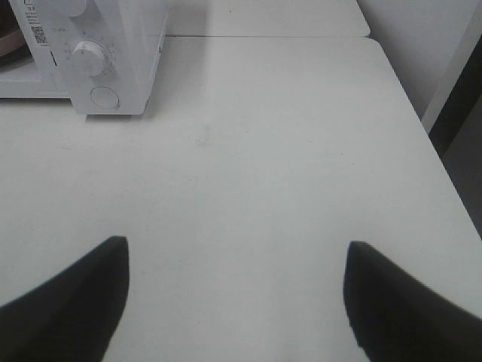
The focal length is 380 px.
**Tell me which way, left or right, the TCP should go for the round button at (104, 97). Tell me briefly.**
My answer: left.

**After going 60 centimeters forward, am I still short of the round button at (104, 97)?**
Nope

